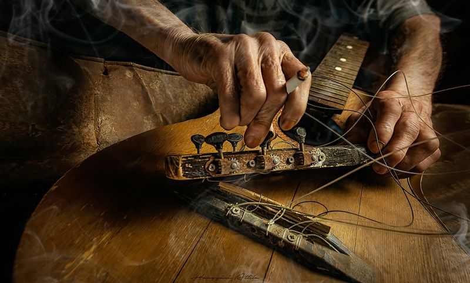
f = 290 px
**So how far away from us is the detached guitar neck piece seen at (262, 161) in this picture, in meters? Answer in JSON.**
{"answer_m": 0.255}

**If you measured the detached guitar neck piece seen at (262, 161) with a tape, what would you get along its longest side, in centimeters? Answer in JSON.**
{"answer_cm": 18.0}

